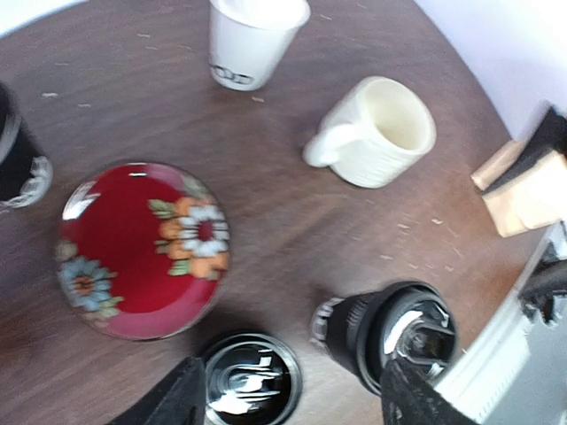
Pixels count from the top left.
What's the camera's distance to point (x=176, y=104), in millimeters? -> About 291 mm.
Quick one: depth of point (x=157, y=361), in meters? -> It's roughly 0.227 m from the lens.
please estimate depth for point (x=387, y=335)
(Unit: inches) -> Estimated at 6.6 in.
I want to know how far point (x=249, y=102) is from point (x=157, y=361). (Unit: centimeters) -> approx 28.5 cm
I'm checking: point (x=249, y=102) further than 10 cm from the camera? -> Yes.
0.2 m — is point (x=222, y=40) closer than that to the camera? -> No.
